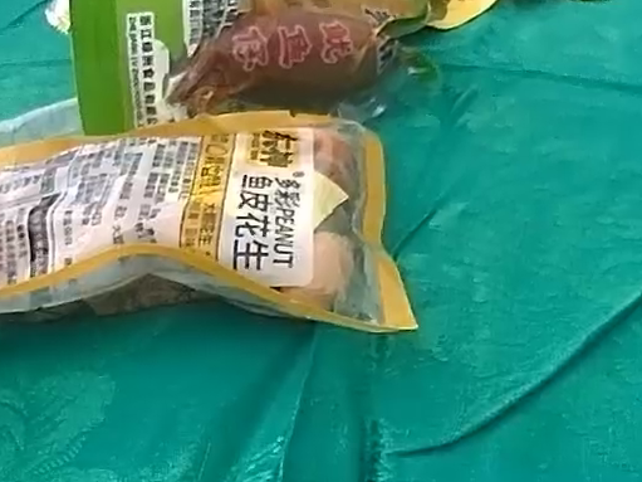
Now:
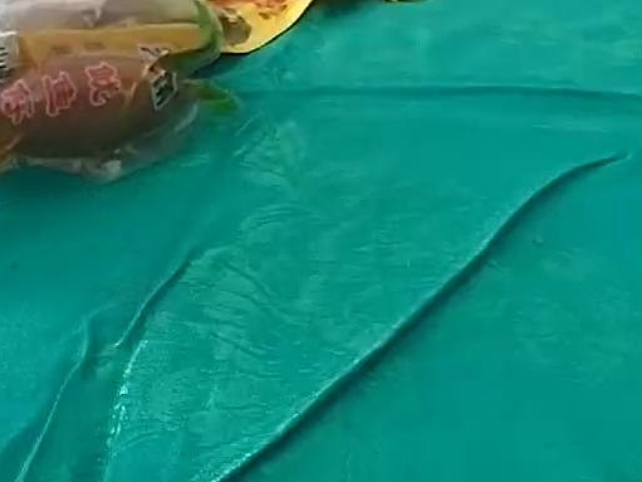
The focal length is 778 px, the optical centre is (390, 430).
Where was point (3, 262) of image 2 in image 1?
hidden
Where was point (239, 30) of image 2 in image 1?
[440, 7]
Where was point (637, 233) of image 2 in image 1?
out of view
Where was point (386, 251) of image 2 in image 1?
[621, 225]
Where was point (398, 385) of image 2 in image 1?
out of view
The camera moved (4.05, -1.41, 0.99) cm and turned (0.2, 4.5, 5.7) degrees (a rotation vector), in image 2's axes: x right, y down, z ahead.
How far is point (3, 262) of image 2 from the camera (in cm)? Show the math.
In image 1: hidden, so can't triangulate
Depth by eye ≈ 19.1 cm
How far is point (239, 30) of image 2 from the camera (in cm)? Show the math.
In image 1: (440, 7)
Lens distortion: too large to triangulate
Depth by eye ≈ 27.6 cm
